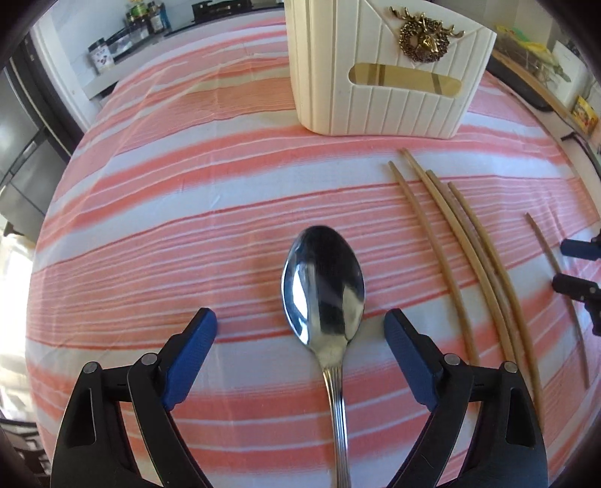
Give me the range from the camera to the spot at [337, 134]. In centimeters, please. Digits only.
16.6
Tell me the distance from the viewpoint to the spoon seen at [323, 293]. In centimeters, please. Digits only.
10.0
What depth does the camera see the spot at [210, 219] at? In centimeters, please. Digits only.
14.0
what is distance between the spoon seen at [323, 293] and the spot at [449, 204]
In centimeters, please. Digits only.
11.1
Which is further off, the spot at [191, 362] or the spot at [449, 204]?
spot at [449, 204]
Find the distance between the spot at [142, 124] and the camera. In centimeters, please. Digits only.
20.2
How far apart are the spot at [142, 198] and the spot at [337, 134] in real space, point to point? In centimeters, please. Digits only.
16.4
